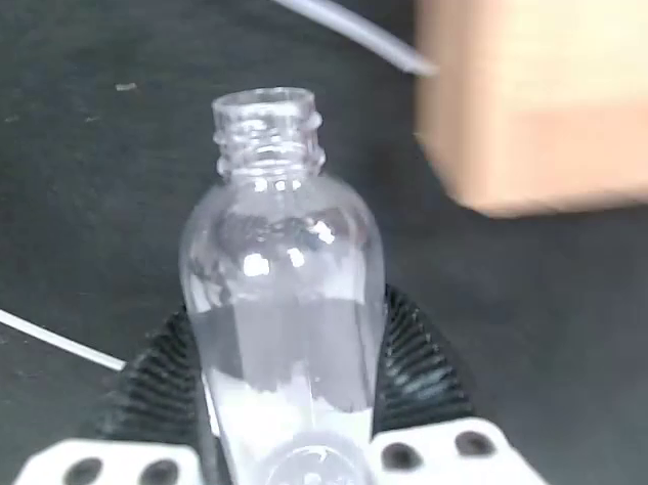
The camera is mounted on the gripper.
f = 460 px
- How far does the camera sit from the spot at pixel (131, 467)?
- About 2.9 in
- Relative to the camera, is the spot at pixel (75, 134) nearer than the spot at pixel (577, 317)? True or false?
- True
- Could you tell me how far apart the spot at pixel (75, 134) and the spot at pixel (577, 317) really are?
- About 7.5 in
- Quick one: depth of the spot at pixel (78, 143)?
- About 5.6 in
- nearer the camera? the spot at pixel (435, 213) or the spot at pixel (109, 432)
- The spot at pixel (109, 432)
- Can you tell how far the spot at pixel (614, 266) is from the camera?
- About 6.9 in
- Can you measure the spot at pixel (435, 213) to the spot at pixel (614, 266)?
- About 2.9 in
- Between the spot at pixel (78, 143) and the spot at pixel (109, 432), what's the distance?
- About 3.8 in
